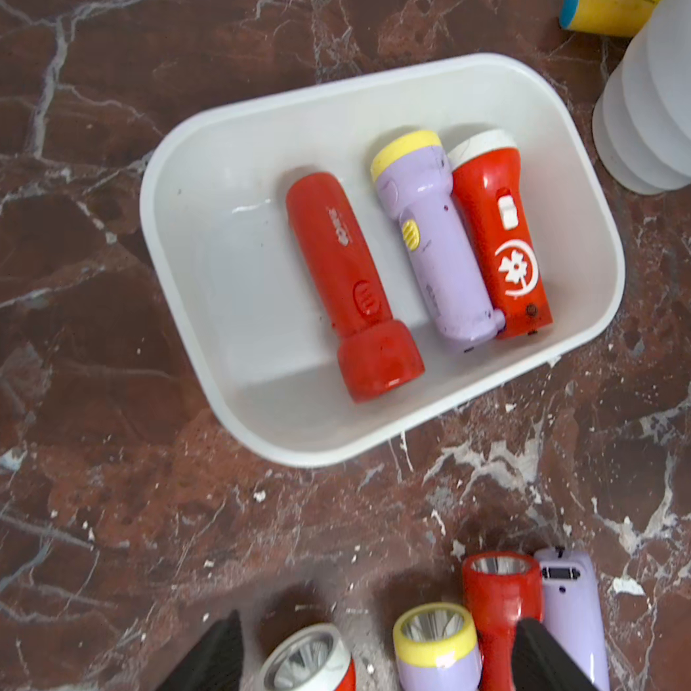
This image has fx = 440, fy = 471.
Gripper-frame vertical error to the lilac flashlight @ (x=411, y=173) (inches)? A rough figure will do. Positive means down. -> -3
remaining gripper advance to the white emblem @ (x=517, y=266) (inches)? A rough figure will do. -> 9
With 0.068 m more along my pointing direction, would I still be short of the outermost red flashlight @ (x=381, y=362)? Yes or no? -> yes
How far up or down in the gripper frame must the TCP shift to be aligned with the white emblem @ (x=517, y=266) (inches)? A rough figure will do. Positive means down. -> -1
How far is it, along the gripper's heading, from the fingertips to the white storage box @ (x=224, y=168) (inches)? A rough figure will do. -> 8
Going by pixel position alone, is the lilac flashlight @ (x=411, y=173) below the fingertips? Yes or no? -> no
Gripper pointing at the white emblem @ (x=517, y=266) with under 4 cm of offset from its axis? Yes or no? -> no
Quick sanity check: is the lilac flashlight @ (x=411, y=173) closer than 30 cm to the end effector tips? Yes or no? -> yes
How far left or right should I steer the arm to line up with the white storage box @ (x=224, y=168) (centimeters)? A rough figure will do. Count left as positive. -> 8
